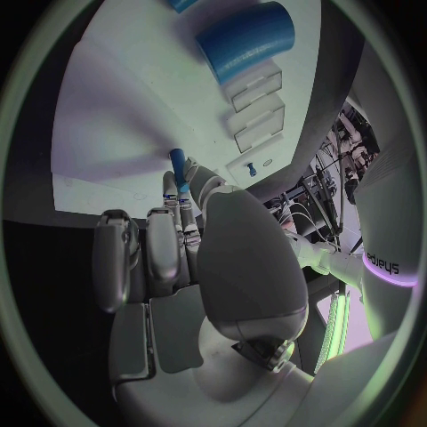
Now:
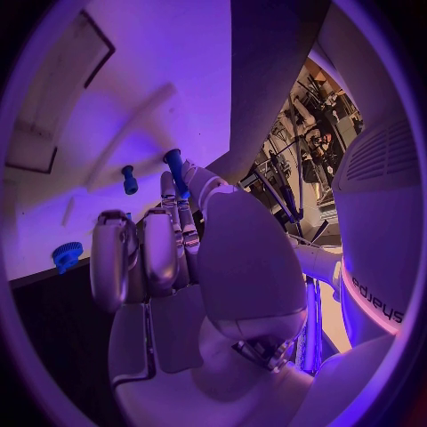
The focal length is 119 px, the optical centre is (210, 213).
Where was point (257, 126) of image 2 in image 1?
[309, 150]
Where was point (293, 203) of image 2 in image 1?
[334, 216]
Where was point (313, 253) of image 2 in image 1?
[346, 259]
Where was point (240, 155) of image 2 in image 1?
[295, 168]
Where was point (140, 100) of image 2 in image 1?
[270, 137]
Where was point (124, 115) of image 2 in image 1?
[263, 141]
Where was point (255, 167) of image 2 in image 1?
[303, 180]
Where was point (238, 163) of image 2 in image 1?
[293, 174]
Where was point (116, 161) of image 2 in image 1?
[249, 158]
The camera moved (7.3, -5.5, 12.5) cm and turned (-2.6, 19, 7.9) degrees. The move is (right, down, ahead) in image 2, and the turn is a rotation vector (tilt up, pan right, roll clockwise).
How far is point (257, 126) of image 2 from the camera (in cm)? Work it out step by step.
Same point in image 1: (309, 150)
Lens distortion: too large to triangulate
Estimated depth ≈ 20.0 cm
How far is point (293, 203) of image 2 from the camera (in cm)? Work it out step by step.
Same point in image 1: (334, 216)
Lens distortion: too large to triangulate
Estimated depth ≈ 60.0 cm
